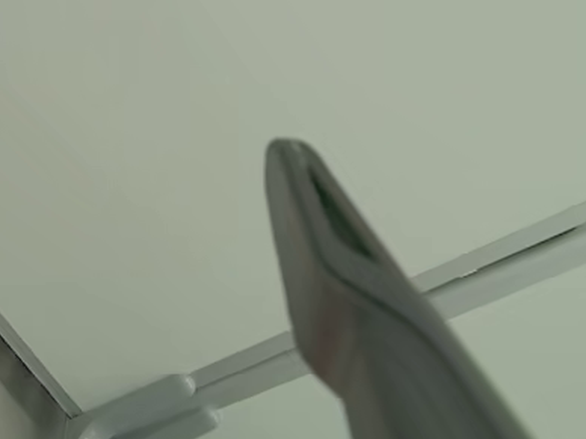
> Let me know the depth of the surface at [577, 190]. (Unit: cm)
It's 93.7cm away.
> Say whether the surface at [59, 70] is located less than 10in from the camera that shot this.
Nope
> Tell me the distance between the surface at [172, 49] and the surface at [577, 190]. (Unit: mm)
Just about 487mm.
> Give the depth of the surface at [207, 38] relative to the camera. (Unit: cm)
About 76.0cm from the camera.
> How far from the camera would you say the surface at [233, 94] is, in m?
The camera is 0.799m from the surface at [233, 94].
